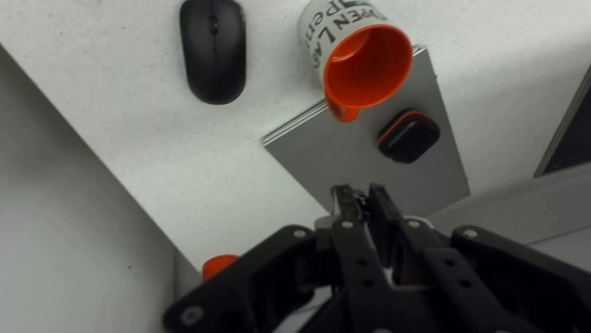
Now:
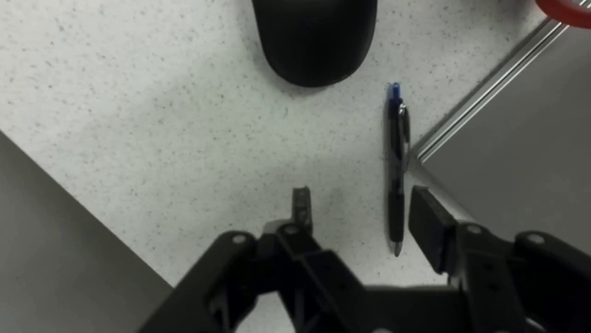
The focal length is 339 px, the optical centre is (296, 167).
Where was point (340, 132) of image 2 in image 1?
[226, 122]
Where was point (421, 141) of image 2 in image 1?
[268, 134]
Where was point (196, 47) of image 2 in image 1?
[155, 71]
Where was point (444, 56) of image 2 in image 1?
[283, 98]
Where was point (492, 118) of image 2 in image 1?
[304, 131]
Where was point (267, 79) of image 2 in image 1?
[190, 91]
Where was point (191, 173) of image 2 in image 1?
[141, 127]
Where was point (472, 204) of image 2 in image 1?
[292, 168]
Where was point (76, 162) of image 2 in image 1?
[78, 111]
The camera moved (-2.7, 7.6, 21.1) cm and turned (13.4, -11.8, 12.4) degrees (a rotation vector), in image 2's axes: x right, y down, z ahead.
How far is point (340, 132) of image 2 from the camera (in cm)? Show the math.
Match in image 1: (226, 122)
Lens distortion: small
With the camera's turn undone = (226, 122) rotated by (-13.4, 11.8, -12.4) degrees = (297, 210)
Disparity in y = 210 − 132 = 78 px
Pixels from centre = 210 − 167 = 43 px
Depth = (focal length × move down − pixels from centre × move ahead) ÷ disparity = (339 × 7.6 − 43 × 21.1) ÷ 78 = (2576.4 − 907.3) ÷ 78 = 1669.1 ÷ 78 = 21.4 cm
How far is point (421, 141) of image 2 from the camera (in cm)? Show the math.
Match in image 1: (268, 134)
Lens distortion: small
With the camera's turn undone = (268, 134) rotated by (-13.4, 11.8, -12.4) degrees = (340, 213)
Disparity in x = 340 − 421 = -81 px
Pixels from centre = 340 − 296 = 44 px
Depth = (focal length × move right − pixels from centre × move ahead) ÷ disparity = (339 × (-2.7) − 44 × 21.1) ÷ (-81) = (-915.3 − 928.4) ÷ (-81) = -1843.7 ÷ (-81) = 22.8 cm
